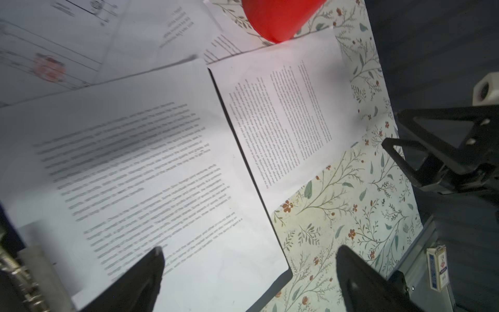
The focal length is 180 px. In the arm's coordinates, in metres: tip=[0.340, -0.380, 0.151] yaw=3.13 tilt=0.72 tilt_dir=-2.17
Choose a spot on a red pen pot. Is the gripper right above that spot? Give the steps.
Red pen pot: pixel (276, 17)
Where the gripper would land: (200, 213)
Gap right in the picture ≈ 0.085 m
Gap up in the picture ≈ 0.242 m
Picture right, in the arm's axes = (cos(yaw), sin(yaw)) = (cos(3.13), sin(3.13)) = (-1.000, 0.012)
Picture up, in the arm's axes = (-sin(yaw), cos(yaw)) = (-0.012, -1.000)
Move = gap right * picture right + gap up * picture up = 0.085 * (-1.000, 0.012) + 0.242 * (-0.012, -1.000) = (-0.088, -0.241) m
Target = tip + move = (0.340, -0.380) + (-0.088, -0.241) = (0.252, -0.621) m
Distance to move = sqrt((-0.088)^2 + (-0.241)^2) = 0.257 m
Lined up (within 0.02 m)? 0.257 >= 0.02, so no
